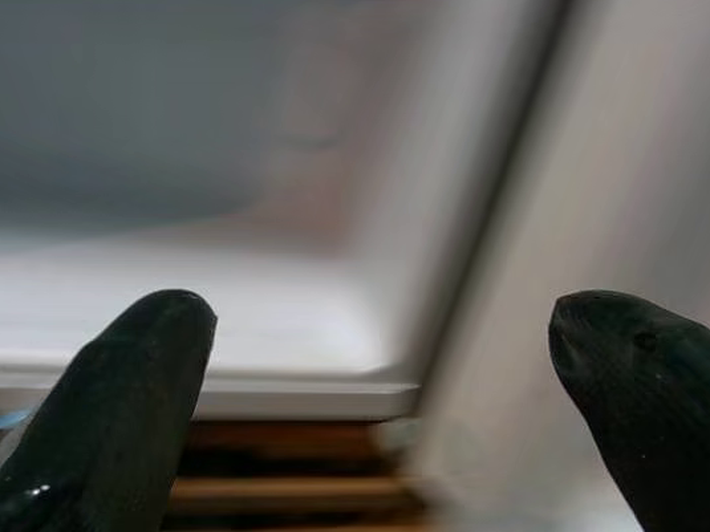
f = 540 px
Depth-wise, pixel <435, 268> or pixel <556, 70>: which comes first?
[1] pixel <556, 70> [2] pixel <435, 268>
1
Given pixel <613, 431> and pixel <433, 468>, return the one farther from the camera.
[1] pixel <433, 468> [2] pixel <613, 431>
1
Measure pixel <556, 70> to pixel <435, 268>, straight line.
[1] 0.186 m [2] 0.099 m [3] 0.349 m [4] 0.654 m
2
